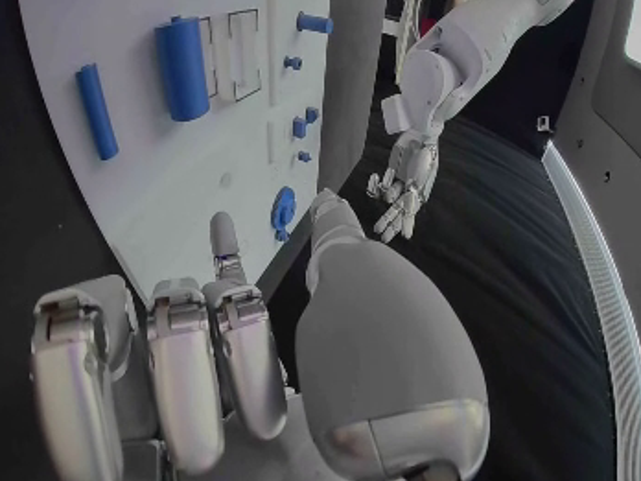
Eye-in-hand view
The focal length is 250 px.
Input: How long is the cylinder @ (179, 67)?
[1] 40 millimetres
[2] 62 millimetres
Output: 2
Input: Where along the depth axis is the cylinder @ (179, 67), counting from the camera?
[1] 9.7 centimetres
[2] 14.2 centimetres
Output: 2
